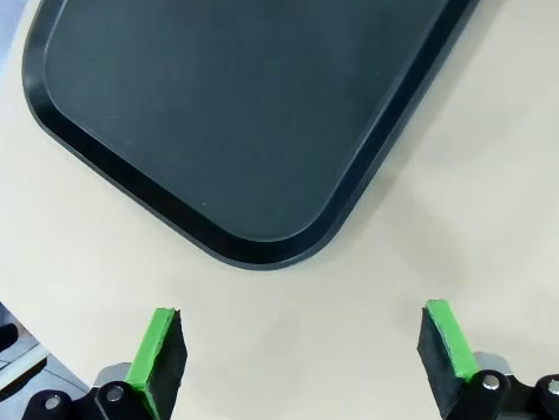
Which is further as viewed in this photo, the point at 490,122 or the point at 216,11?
the point at 216,11

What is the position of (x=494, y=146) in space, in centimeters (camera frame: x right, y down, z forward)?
(11.7, -3.4, 21.0)

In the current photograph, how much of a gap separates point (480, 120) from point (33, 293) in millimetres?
378

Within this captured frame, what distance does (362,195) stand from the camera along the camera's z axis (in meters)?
0.24

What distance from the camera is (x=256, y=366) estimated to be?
0.932 ft

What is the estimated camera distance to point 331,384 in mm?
271

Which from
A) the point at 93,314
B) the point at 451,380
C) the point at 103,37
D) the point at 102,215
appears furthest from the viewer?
the point at 93,314

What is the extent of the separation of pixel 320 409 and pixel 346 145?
0.18 m

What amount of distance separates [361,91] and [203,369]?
222mm

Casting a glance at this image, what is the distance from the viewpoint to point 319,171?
0.783 feet

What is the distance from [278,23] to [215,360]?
229 millimetres

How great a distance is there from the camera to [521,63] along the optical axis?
0.641 ft

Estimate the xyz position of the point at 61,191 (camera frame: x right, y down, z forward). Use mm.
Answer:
(-169, -13, 303)

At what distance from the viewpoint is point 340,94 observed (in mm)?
225

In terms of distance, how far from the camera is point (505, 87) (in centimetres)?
20.1

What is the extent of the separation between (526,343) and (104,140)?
1.013ft

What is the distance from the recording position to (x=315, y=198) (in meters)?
0.24

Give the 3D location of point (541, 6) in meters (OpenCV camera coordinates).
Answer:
(0.143, -0.111, 0.184)

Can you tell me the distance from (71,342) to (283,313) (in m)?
0.21

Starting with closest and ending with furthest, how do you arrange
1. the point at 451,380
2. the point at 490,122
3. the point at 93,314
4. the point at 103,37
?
1. the point at 451,380
2. the point at 490,122
3. the point at 103,37
4. the point at 93,314

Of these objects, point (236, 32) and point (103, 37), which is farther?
point (103, 37)

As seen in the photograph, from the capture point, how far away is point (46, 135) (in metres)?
0.30

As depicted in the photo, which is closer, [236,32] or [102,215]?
[236,32]
